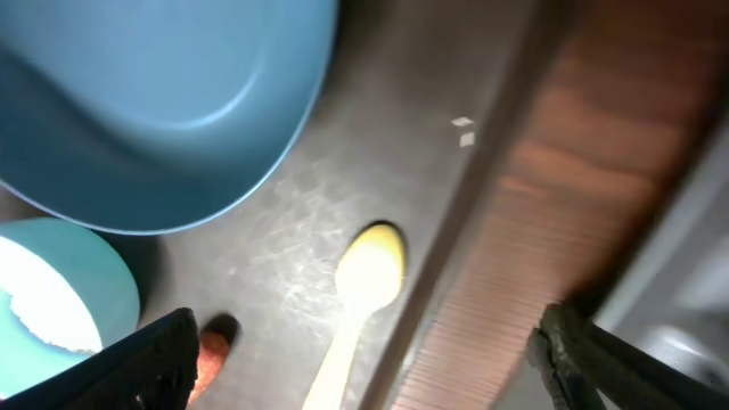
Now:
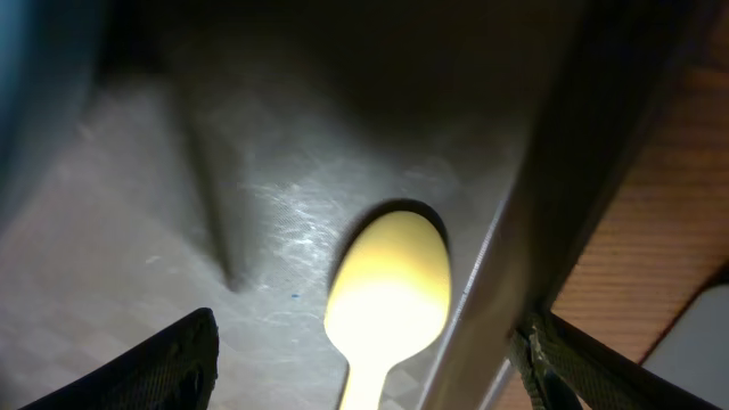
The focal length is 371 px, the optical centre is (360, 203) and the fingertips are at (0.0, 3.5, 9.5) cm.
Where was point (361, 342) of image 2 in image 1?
[354, 294]
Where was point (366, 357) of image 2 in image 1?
[355, 305]
